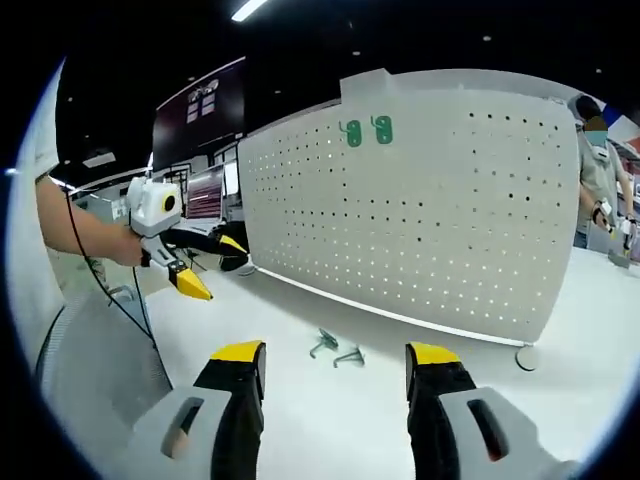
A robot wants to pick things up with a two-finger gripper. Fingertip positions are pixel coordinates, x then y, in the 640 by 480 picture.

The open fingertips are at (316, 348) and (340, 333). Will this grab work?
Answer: Yes

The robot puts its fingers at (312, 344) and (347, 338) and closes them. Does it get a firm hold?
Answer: Yes

